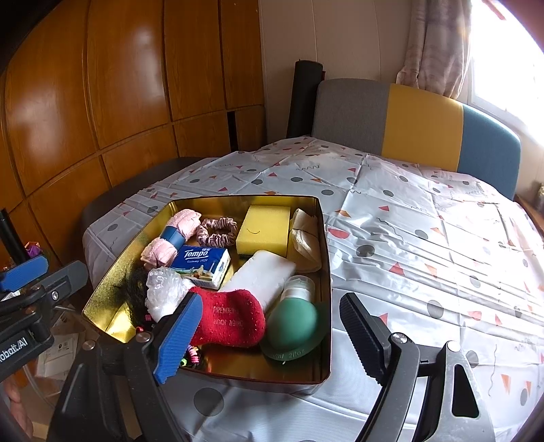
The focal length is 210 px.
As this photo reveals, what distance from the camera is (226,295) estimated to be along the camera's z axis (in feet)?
0.67

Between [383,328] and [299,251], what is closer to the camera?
[383,328]

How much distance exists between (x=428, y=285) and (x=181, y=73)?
1.21 meters

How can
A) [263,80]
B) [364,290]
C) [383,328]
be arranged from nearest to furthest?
[383,328]
[364,290]
[263,80]

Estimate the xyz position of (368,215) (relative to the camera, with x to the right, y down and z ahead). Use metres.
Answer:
(0.190, -0.042, 0.376)

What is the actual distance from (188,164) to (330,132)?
2.266ft

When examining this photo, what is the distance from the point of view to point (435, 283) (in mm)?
236

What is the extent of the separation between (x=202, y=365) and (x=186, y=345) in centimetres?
12.3

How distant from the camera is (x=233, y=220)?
36.9 centimetres

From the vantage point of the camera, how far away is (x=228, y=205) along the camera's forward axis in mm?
362

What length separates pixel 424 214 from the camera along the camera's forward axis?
382 millimetres

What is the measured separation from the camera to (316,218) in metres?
0.33

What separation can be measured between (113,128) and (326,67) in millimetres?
1185

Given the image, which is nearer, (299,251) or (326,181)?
(299,251)

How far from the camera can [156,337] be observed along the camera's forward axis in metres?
0.07

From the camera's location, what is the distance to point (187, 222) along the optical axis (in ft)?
1.05

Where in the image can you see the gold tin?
(324, 272)

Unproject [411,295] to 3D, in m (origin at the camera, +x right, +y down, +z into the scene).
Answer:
(0.188, 0.077, 0.226)

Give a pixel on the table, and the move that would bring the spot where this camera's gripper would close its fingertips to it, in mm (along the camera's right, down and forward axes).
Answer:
(424, 217), offset (338, -80, 239)
